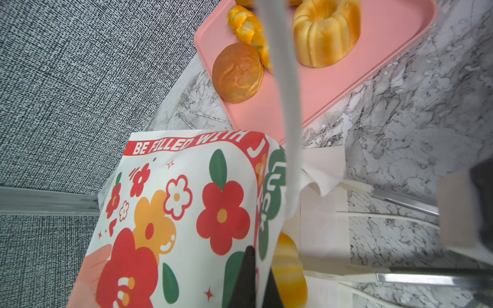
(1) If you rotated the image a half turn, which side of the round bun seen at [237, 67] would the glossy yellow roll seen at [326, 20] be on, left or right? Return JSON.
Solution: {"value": "left"}
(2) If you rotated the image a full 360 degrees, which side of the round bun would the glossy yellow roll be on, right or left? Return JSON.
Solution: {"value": "right"}
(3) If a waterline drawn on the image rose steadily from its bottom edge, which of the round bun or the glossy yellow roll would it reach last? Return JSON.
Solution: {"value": "the glossy yellow roll"}
